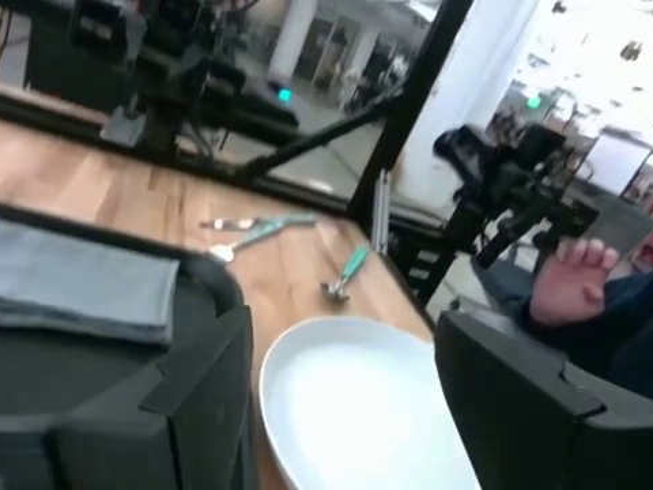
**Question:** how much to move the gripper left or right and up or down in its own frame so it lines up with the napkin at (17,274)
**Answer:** Left by 224 mm; down by 73 mm

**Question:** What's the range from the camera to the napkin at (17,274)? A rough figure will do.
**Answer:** 324 mm

